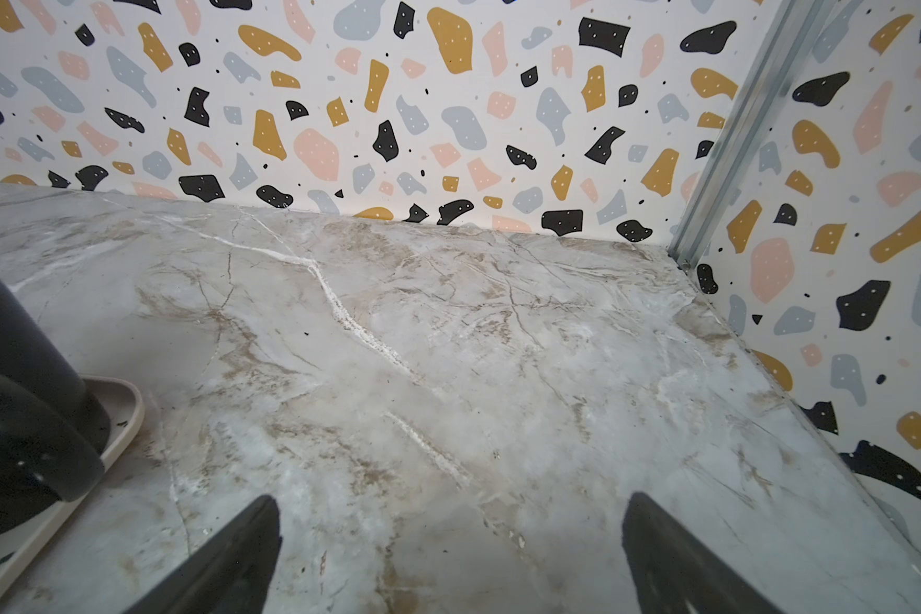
Prompt: Would swinging the camera left bring the handle @ <53, 443> closer to the middle of the image?
Response: yes

Prompt: In the camera image, with column numbers increasing leftward, does the black mug @ <32, 420> have a larger or smaller column number than the gripper?
Response: larger

Prompt: Should the operator aim the camera further right or left to frame the black mug @ <32, 420> in the middle?
Response: left

Prompt: Of the right or left border of the picture, which does the handle @ <53, 443> sit nearer to?
Response: left

